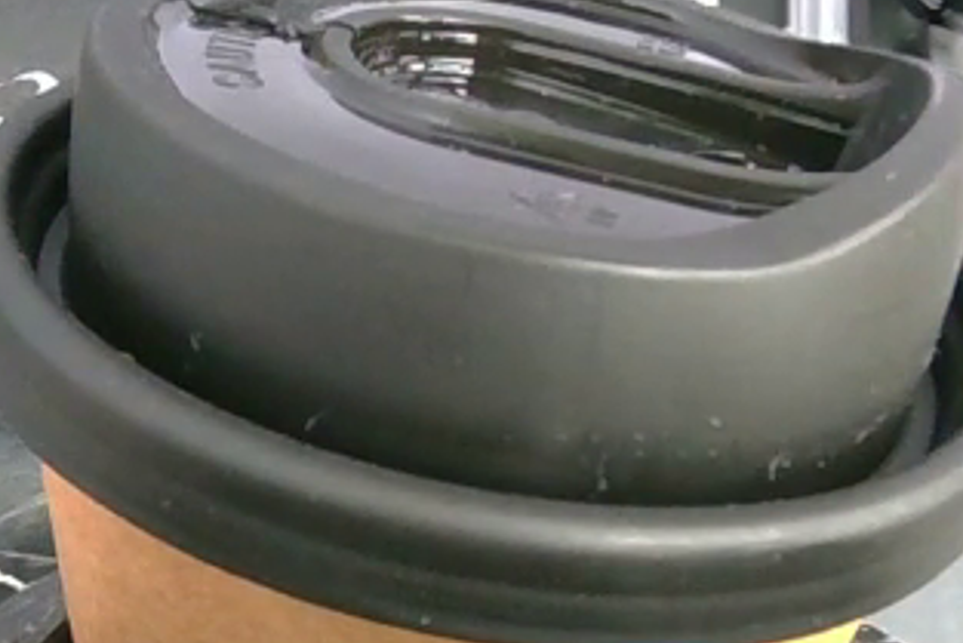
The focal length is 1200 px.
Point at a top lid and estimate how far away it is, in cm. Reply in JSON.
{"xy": [466, 226], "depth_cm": 6.9}
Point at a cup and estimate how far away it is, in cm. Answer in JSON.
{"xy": [499, 358], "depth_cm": 7.0}
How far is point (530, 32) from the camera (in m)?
0.109
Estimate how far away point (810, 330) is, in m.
0.074
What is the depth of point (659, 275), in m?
0.069
